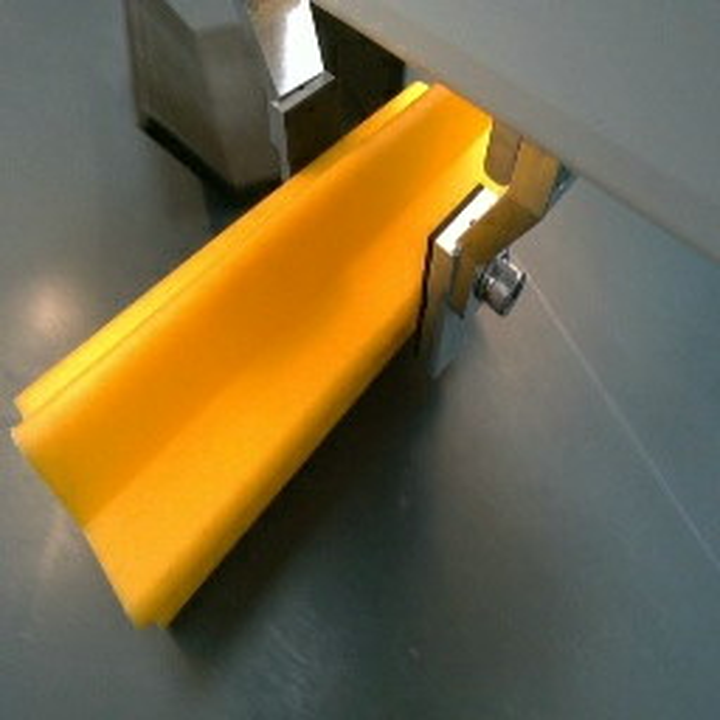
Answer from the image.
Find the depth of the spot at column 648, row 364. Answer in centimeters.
15.3 cm

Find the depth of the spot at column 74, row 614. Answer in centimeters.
11.2 cm

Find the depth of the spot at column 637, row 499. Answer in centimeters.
12.9 cm

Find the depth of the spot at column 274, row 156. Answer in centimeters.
19.5 cm

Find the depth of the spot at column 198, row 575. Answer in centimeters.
9.1 cm

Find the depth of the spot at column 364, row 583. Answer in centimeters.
11.7 cm

